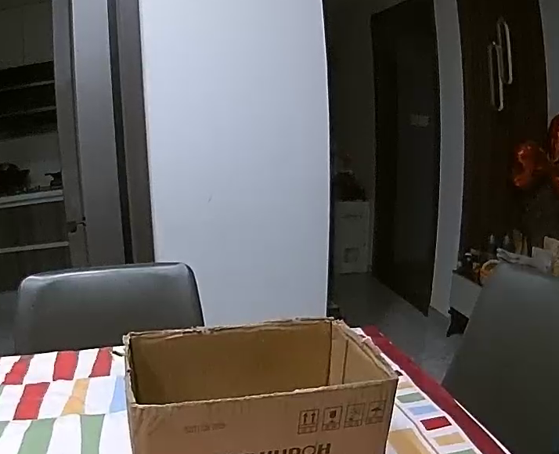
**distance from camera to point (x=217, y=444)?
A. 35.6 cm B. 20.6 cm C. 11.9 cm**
A

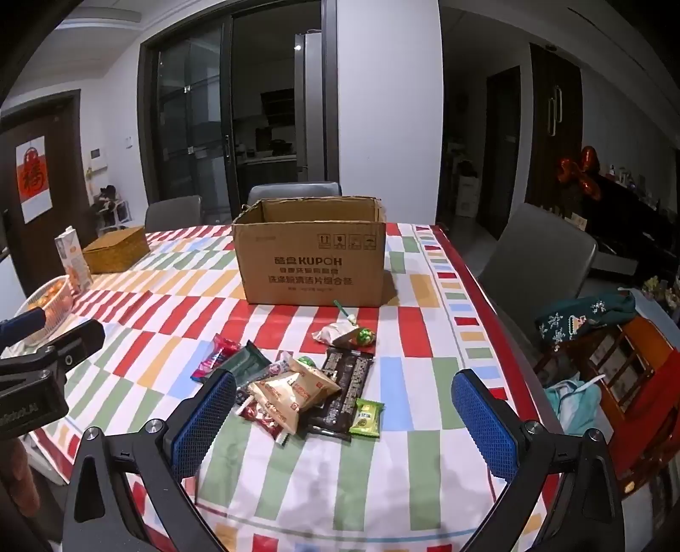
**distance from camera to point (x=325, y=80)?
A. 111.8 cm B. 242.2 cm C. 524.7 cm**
A

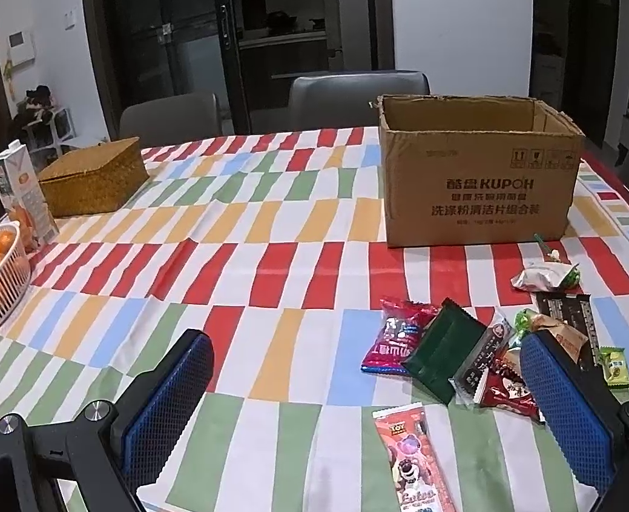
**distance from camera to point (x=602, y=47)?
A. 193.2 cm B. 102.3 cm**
A

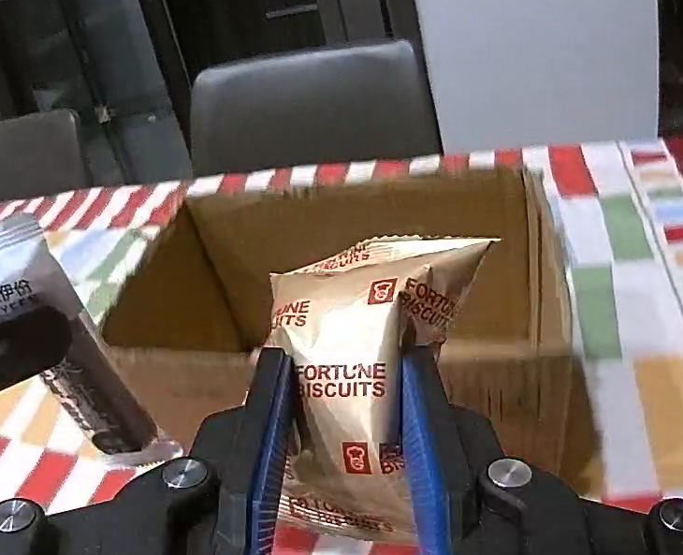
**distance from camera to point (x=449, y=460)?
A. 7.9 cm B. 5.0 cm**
A

